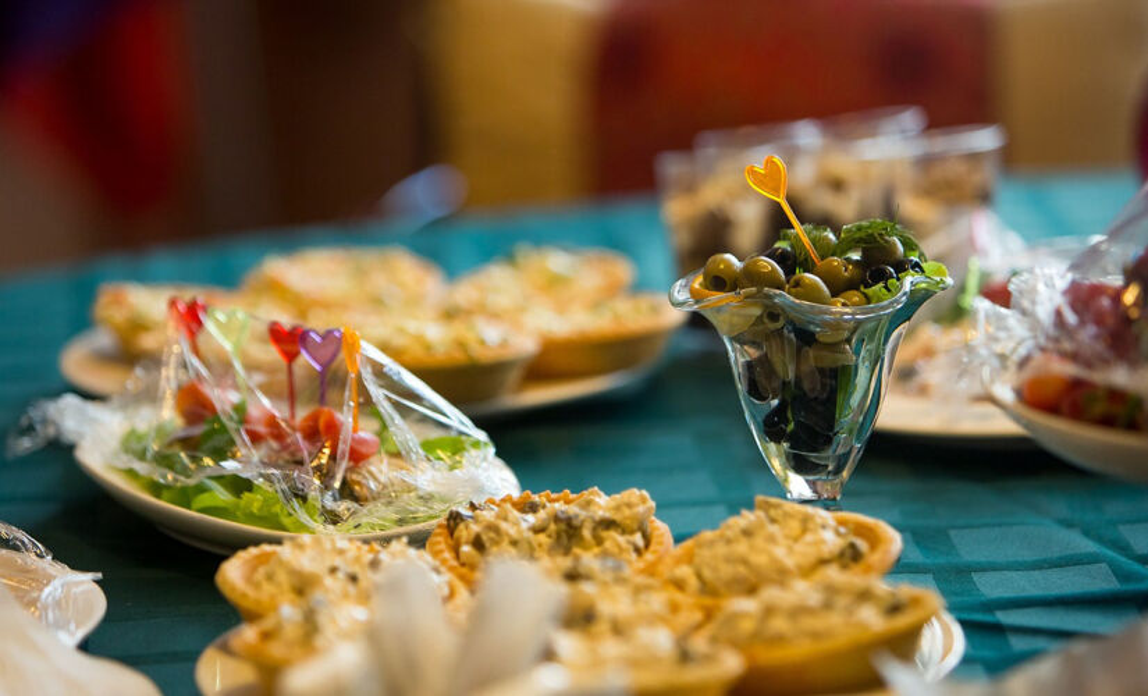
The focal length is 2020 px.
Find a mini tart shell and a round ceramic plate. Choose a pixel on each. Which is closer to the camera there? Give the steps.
Mini tart shell: at (850, 521), depth: about 60.5 cm
Round ceramic plate: at (114, 370), depth: about 90.9 cm
Depths: 60.5 < 90.9
Answer: mini tart shell
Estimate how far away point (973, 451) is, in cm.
76.8
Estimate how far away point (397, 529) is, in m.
0.657
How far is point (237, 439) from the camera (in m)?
0.715
